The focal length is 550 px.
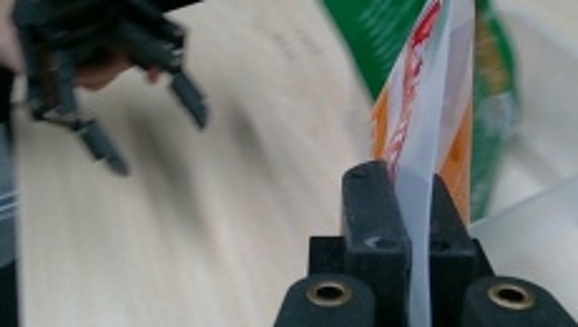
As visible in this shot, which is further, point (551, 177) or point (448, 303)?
point (551, 177)

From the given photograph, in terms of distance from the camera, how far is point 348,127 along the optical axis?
0.454 m

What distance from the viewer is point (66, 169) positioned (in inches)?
18.61

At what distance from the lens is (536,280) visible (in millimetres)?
332

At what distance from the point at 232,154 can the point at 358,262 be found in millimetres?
380

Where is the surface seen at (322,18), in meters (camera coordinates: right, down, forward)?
(0.037, -0.151, 0.569)

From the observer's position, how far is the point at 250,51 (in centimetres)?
54.9

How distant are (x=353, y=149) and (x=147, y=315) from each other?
0.195 m

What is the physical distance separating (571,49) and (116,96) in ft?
1.300

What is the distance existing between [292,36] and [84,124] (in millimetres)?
266

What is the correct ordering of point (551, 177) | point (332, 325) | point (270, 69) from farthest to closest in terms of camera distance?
1. point (270, 69)
2. point (551, 177)
3. point (332, 325)

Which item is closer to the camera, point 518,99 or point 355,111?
point 518,99

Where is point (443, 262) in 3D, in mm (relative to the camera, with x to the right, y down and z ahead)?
(22, 14, 77)

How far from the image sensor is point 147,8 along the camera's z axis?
0.379m

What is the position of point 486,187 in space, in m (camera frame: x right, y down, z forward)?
(0.132, 0.016, 0.354)

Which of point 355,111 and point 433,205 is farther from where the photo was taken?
point 355,111

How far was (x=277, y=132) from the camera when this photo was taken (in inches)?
18.25

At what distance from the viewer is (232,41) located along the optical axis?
1.855 ft

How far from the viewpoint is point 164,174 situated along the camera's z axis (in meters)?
0.451

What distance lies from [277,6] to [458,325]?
0.559m

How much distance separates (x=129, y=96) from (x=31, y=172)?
0.361ft

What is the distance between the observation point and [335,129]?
0.454 m

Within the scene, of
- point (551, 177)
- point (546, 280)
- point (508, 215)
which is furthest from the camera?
point (551, 177)
